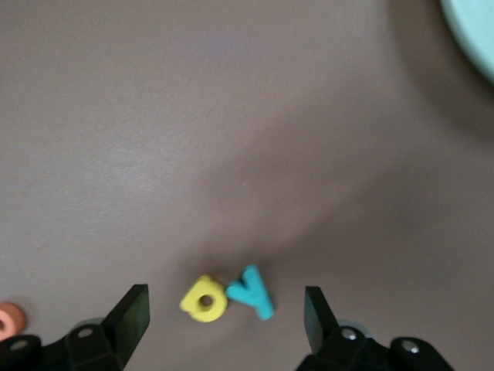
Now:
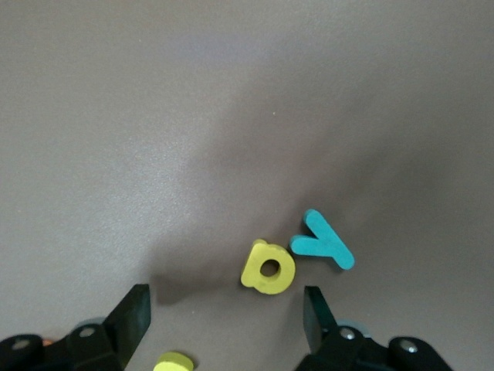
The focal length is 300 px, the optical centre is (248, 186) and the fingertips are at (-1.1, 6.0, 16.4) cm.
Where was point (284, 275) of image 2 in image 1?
[214, 310]
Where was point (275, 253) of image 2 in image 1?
[213, 291]
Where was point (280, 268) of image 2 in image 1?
[213, 304]
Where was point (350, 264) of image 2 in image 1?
[267, 316]
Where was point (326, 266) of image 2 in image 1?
[250, 312]
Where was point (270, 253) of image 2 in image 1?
[209, 290]
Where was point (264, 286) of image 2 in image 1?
[195, 314]
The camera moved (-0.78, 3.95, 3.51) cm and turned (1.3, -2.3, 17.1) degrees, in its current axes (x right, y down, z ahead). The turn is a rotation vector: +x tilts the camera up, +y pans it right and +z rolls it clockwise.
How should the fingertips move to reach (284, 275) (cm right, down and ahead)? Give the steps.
Same point in image 1: (214, 310)
Lens distortion: small
With the camera's turn undone = (214, 310) rotated by (-1.3, 2.3, -17.1) degrees = (265, 321)
Disparity in y = 321 - 275 = 46 px
Pixels from centre = 321 - 186 = 135 px
Depth = (focal length * move down - pixels from centre * move ahead) / disparity = (300 * 3.95 - 135 * 3.51) / 46 = (1185 - 473.85) / 46 = 711.15 / 46 = 15.5 cm
Right of the camera = (x - centre x) * depth / focal length = (284 - 248) * 15.5 / 300 = 1.9 cm
Down from the camera = (y - centre y) * depth / focal length = (275 - 186) * 15.5 / 300 = 4.6 cm
Offset = (right, down, depth) - fingertips = (1.9, 4.6, 15.5) - (-1.1, 6.0, 16.4) = (3.0, -1.4, -0.9) cm
Between the fingers? maybe
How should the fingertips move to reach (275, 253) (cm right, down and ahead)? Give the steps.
Same point in image 1: (213, 291)
Lens distortion: small
With the camera's turn undone = (213, 291) rotated by (-1.3, 2.3, -17.1) degrees = (258, 302)
Disparity in y = 302 - 253 = 49 px
Pixels from centre = 302 - 186 = 116 px
Depth = (focal length * move down - pixels from centre * move ahead) / disparity = (300 * 3.95 - 116 * 3.51) / 49 = (1185 - 407.16) / 49 = 777.84 / 49 = 15.9 cm
Right of the camera = (x - centre x) * depth / focal length = (275 - 248) * 15.9 / 300 = 1.4 cm
Down from the camera = (y - centre y) * depth / focal length = (253 - 186) * 15.9 / 300 = 3.6 cm
Offset = (right, down, depth) - fingertips = (1.4, 3.6, 15.9) - (-1.1, 6.0, 16.4) = (2.5, -2.4, -0.5) cm
Between the fingers? no
